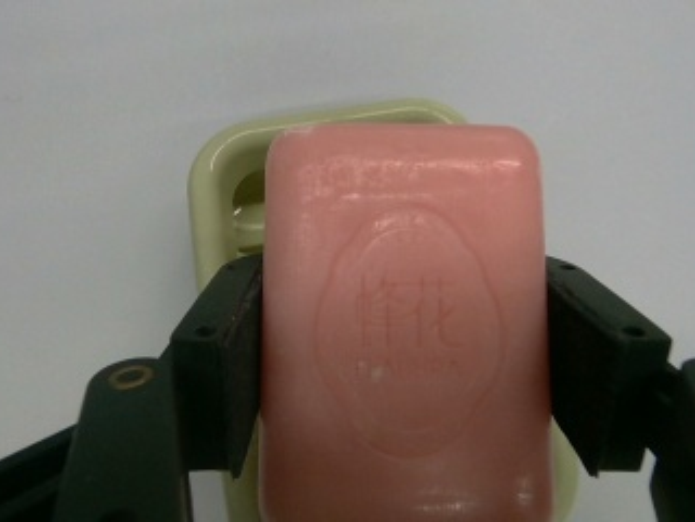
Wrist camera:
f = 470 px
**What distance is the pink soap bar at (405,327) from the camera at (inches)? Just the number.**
3.1

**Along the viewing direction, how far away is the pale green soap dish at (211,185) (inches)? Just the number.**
5.1

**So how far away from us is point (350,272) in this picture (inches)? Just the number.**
3.1

